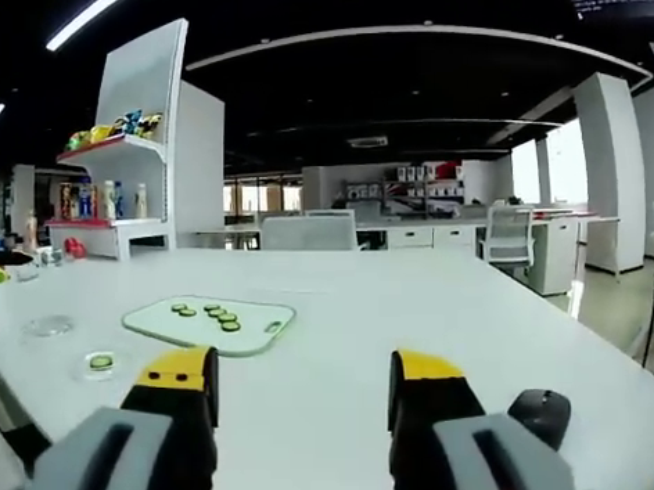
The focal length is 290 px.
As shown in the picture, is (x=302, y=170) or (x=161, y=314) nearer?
(x=161, y=314)

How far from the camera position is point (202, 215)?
3.23 meters

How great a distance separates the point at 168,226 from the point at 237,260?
52.8cm

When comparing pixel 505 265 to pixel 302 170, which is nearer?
pixel 505 265

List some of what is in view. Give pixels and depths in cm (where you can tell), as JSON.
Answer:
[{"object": "black mouse", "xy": [539, 407]}, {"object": "board", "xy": [209, 324], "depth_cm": 44.5}, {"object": "dish", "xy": [100, 363], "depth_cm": 26.7}, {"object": "lid", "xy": [50, 325]}]

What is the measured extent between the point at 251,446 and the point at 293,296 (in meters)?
0.43

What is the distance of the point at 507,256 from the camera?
2323 millimetres

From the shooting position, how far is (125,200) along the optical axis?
4.185 ft

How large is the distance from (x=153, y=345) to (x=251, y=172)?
5.51 m

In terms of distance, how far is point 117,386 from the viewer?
237mm

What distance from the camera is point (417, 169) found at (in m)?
5.74

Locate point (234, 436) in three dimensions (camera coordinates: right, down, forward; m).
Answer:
(-0.075, 0.169, 0.205)

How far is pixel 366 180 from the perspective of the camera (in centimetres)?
589.0

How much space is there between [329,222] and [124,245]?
92.5cm

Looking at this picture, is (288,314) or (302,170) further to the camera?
(302,170)

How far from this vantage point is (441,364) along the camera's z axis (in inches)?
3.73

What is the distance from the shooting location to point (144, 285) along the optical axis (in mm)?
662

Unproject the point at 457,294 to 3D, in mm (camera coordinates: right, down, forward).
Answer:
(279, 110, 576)
